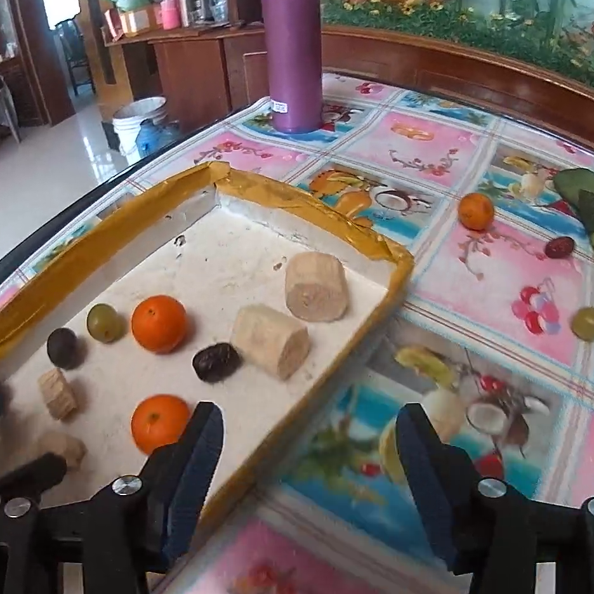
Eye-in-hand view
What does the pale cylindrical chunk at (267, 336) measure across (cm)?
It measures about 4.2 cm.
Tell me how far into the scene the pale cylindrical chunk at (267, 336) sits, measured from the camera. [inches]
Roughly 7.9 in.
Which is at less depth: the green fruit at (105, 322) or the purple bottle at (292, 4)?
The green fruit is in front.
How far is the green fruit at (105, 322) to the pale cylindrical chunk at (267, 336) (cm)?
The distance is about 11.1 cm.
